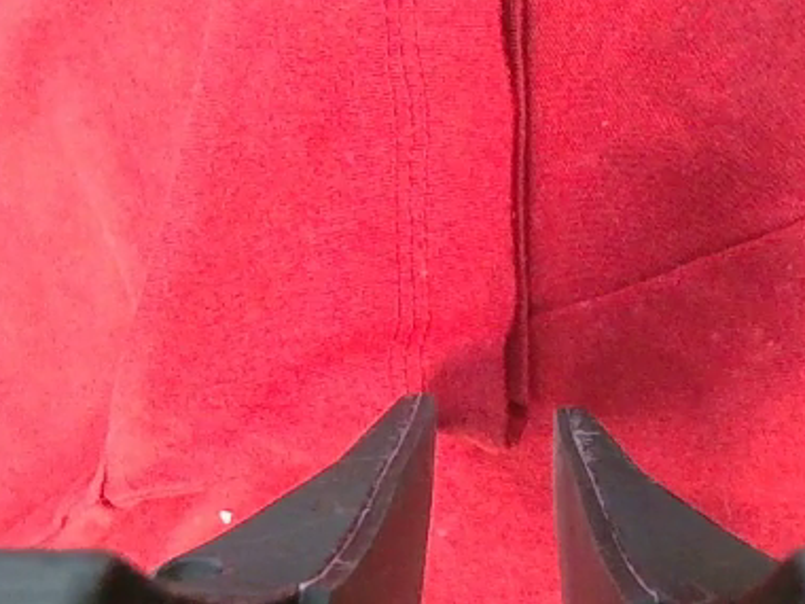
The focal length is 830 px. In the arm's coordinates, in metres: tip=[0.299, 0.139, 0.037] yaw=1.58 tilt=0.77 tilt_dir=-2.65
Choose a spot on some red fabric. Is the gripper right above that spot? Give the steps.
Red fabric: at (753, 143)
Going straight down, the gripper lands at: (500, 420)
Error right in the image ≈ 0.041 m
Error up in the image ≈ 0.050 m
Image right, in the arm's axes = (cos(yaw), sin(yaw)) = (cos(1.58), sin(1.58)) = (-0.009, 1.000)
Image up, in the arm's axes = (-sin(yaw), cos(yaw)) = (-1.000, -0.009)
Move = error right × image right + error up × image up = 0.041 × (-0.009, 1.000) + 0.050 × (-1.000, -0.009) = (-0.050, 0.041) m
Goal = tip + move = (0.299, 0.139) + (-0.050, 0.041) = (0.249, 0.180) m
Distance to move = √((-0.050)² + 0.041²) = 0.065 m
Lined up (within 0.02 m)? 0.065 ≥ 0.02, so no
